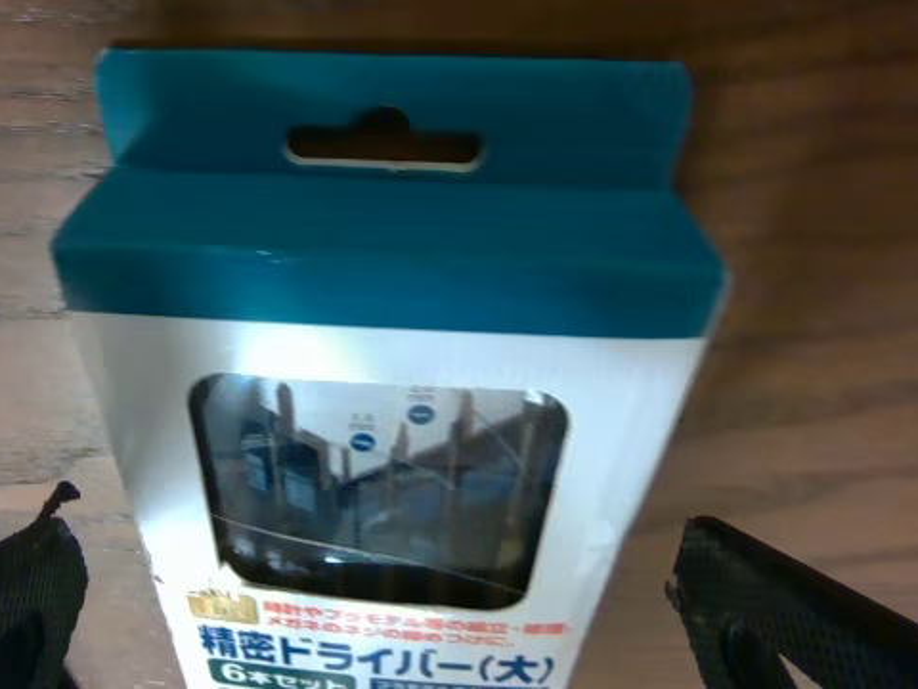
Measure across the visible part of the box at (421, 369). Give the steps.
True size ≈ 7.4 cm
Endpoints: (87, 369), (695, 369)
Apparent size = 695 − 87 = 608 px
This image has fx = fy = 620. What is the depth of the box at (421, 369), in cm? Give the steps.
Depth = focal length × true size ÷ apparent size = 620 × 7.4 ÷ 608 = 7.5 cm
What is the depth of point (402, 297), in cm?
7.0
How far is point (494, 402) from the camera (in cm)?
8.5
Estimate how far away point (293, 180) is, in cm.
7.9
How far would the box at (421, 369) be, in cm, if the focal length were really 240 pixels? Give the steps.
Depth = focal length × true size ÷ apparent size = 240 × 7.4 ÷ 608 = 2.9 cm
